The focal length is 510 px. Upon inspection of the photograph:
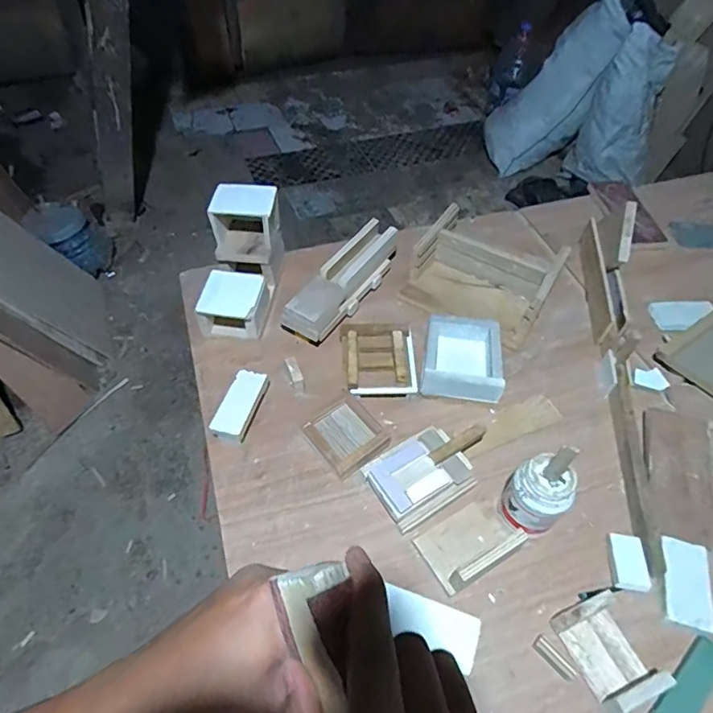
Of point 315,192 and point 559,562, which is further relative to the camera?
point 315,192

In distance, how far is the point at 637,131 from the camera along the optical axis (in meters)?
2.263

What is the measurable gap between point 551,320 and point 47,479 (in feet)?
4.765

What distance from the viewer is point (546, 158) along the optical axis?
2.564 m

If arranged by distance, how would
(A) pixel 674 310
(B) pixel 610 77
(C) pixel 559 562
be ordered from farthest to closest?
(B) pixel 610 77
(A) pixel 674 310
(C) pixel 559 562

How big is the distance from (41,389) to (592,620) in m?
1.586

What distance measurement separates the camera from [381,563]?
0.718 metres

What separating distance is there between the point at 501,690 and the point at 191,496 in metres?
1.092

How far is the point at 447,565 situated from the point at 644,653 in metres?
0.265

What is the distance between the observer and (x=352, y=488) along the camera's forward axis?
78.2 centimetres

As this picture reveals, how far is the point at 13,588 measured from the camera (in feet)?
4.293

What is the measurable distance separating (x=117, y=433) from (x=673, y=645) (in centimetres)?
149.4

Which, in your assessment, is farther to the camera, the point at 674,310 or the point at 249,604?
the point at 674,310

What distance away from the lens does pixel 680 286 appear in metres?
1.056

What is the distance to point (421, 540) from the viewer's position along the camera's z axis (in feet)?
2.361

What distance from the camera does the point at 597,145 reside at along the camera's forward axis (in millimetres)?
2300

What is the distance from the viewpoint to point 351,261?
986 mm

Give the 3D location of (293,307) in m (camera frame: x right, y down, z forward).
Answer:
(-0.112, -0.088, 0.910)

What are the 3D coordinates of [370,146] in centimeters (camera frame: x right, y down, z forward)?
(7.3, -108.5, 265.9)

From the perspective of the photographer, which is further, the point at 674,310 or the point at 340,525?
the point at 674,310

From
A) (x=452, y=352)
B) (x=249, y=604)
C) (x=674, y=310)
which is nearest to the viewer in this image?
(x=249, y=604)

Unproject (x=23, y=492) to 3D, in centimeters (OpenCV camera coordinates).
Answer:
(-95.8, 39.0, 147.8)

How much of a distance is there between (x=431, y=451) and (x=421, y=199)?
6.299ft
